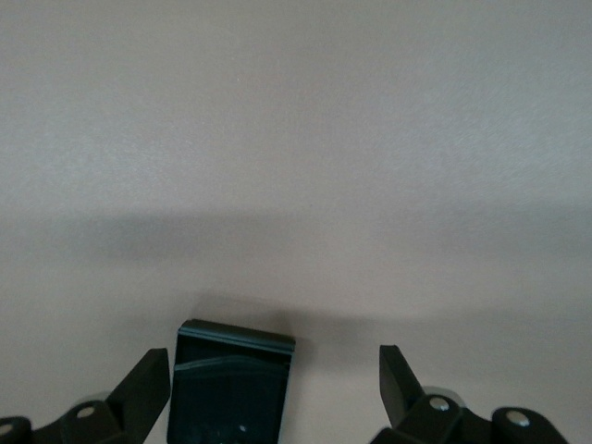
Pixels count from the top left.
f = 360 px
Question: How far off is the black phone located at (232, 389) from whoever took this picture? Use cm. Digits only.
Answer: 21.4

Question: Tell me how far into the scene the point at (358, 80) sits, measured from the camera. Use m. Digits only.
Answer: 0.206

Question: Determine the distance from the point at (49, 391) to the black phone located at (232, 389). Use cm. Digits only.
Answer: 13.2

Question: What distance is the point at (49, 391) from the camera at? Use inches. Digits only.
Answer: 9.4

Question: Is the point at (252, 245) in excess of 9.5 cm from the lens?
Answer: yes

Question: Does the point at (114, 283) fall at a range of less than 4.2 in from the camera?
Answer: no

